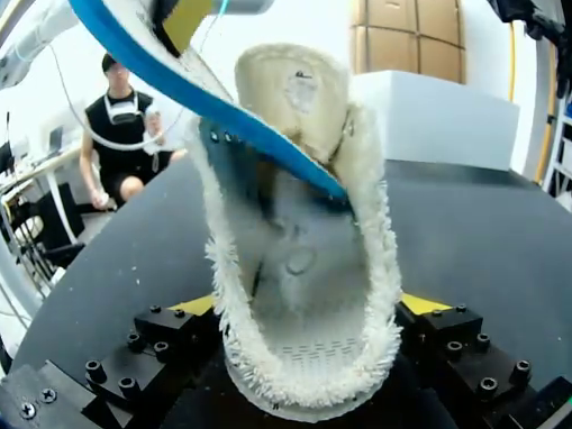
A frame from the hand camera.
How far into the scene is point 173,222, counting from the camera? -> Somewhere near 213 millimeters.
Which is at less depth: point 211,161 or point 463,128? -> Point 211,161 is nearer the lens.
How far away from the viewer does point 377,28 sit? -> Around 1017 millimeters.
Point 110,250 or point 346,38, farther from camera? -> Point 346,38 is further away.
What is the distance between the camera and point 425,224? -> Close to 187 millimeters.
How far are point 173,222 and point 211,161 from each other? -> The distance is about 144 millimeters.
